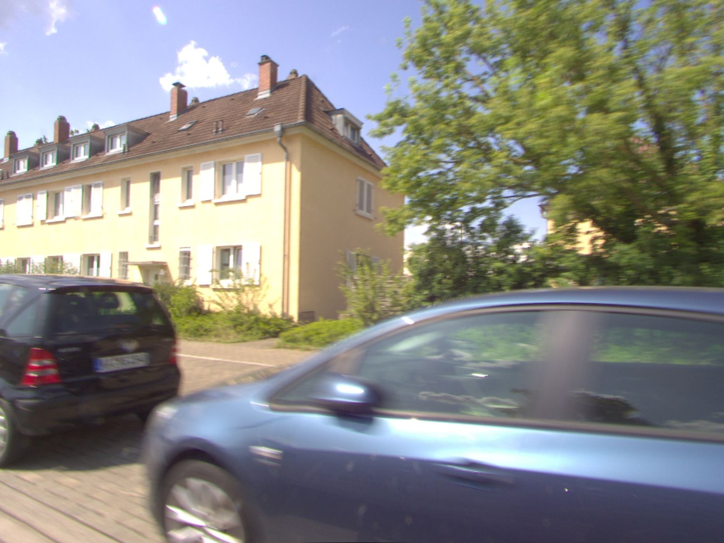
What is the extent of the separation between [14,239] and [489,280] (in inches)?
913

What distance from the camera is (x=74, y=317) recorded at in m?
4.25

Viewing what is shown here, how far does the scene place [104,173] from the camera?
61.0 ft

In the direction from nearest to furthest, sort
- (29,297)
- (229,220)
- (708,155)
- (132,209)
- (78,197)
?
(29,297), (708,155), (229,220), (132,209), (78,197)

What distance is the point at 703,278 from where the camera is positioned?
8616mm

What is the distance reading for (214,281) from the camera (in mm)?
15351

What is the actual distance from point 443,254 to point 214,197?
8.64 meters

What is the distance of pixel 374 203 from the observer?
18.7 m

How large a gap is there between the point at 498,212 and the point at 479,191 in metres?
4.24

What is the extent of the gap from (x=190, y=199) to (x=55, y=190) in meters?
8.98

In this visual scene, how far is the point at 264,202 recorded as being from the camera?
575 inches

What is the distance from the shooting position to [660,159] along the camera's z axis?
30.3ft

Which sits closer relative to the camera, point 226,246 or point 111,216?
point 226,246

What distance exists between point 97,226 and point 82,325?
55.2ft

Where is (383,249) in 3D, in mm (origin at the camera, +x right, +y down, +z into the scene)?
(916, -924, 19464)

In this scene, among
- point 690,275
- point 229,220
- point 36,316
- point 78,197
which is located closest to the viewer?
point 36,316

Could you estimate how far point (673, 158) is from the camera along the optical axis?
9.49m

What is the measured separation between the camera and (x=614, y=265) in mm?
9298

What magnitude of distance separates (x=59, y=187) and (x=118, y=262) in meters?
5.54

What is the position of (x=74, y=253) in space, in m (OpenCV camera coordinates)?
(-12.52, -0.74, 19.13)

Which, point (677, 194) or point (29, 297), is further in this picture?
point (677, 194)

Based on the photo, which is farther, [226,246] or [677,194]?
[226,246]

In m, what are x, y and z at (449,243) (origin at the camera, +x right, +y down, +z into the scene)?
(2.31, -0.71, 11.92)
